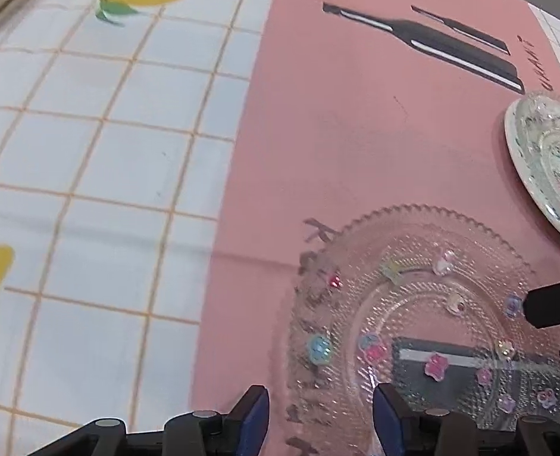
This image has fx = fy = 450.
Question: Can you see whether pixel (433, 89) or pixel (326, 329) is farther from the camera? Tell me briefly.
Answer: Pixel (433, 89), I'd say.

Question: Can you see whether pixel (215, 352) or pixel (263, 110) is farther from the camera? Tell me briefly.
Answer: Pixel (263, 110), I'd say.

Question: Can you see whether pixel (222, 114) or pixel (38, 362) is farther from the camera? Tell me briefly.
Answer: Pixel (222, 114), I'd say.

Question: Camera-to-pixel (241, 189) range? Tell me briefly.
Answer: 214 mm or so.

